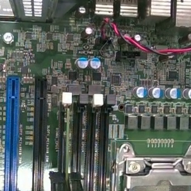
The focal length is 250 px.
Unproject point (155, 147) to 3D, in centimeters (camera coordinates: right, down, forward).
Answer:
(4.6, 4.0, 20.6)

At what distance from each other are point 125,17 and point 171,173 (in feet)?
0.403

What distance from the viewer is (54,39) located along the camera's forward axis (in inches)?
7.29

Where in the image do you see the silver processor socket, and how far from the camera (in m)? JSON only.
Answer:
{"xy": [165, 182], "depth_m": 0.206}

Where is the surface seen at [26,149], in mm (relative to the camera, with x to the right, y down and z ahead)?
(-52, 41, 183)

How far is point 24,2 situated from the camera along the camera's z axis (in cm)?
14.0

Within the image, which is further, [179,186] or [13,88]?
[179,186]

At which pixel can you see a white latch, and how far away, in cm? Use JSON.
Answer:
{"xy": [66, 98], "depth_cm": 17.0}

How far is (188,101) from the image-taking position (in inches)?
8.33

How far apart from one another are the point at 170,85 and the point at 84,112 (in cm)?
7.3

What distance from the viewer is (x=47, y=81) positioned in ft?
0.594

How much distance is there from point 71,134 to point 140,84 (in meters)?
0.067

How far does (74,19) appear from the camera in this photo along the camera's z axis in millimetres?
188

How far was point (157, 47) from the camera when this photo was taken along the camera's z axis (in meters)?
0.202

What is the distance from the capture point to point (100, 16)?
0.592 feet

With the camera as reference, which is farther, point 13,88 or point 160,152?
point 160,152

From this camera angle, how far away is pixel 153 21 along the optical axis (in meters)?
0.186

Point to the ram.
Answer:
(67,148)

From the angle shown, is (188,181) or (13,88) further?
(188,181)

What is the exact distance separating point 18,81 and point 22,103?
1.8 centimetres
